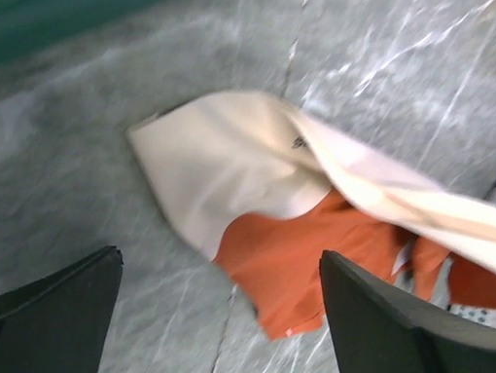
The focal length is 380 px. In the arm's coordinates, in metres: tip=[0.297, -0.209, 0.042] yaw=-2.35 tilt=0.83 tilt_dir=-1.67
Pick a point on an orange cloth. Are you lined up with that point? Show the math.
Orange cloth: pixel (269, 255)
Going straight down, the gripper lands at: (177, 230)
Offset right in the picture ≈ 0.048 m
Offset up in the picture ≈ -0.024 m
Picture right, in the arm's axes = (cos(yaw), sin(yaw)) = (cos(-2.35), sin(-2.35)) = (-0.703, -0.711)
Picture up, in the arm's axes = (-sin(yaw), cos(yaw)) = (0.711, -0.703)
Move = offset right × picture right + offset up × picture up = 0.048 × (-0.703, -0.711) + (-0.024) × (0.711, -0.703) = (-0.051, -0.017) m
Target = tip + move = (0.297, -0.209) + (-0.051, -0.017) = (0.246, -0.226) m
Length of the move = √((-0.051)² + (-0.017)²) = 0.054 m
Lined up (within 0.02 m)? 0.054 ≥ 0.02, so no
